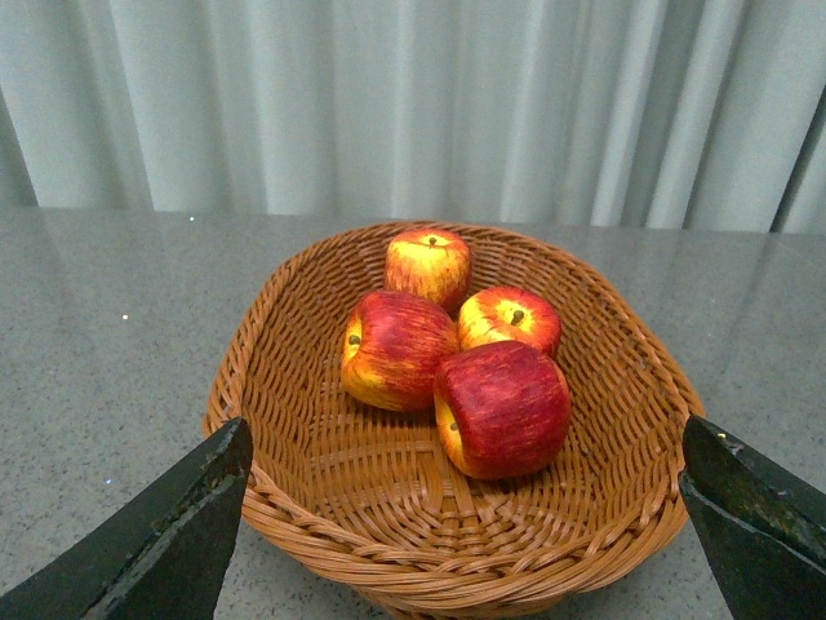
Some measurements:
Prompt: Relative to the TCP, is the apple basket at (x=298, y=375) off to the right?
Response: no

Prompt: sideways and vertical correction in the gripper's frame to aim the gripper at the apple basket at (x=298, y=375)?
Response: left 81 mm / down 127 mm

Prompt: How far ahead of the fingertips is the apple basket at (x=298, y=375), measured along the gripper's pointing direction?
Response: 189 mm

